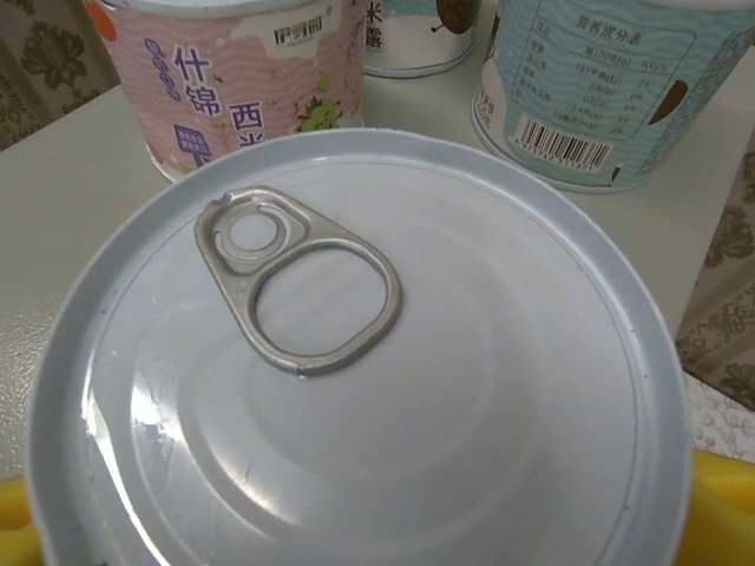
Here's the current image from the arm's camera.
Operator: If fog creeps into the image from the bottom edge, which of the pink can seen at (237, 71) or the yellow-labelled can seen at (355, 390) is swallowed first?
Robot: the yellow-labelled can
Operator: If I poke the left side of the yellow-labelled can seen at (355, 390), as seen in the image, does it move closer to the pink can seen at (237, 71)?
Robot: no
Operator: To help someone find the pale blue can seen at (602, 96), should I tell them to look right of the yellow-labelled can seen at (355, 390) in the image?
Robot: yes
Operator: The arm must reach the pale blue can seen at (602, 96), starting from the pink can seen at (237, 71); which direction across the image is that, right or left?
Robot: right
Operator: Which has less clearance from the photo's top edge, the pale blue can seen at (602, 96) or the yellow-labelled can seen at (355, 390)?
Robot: the pale blue can
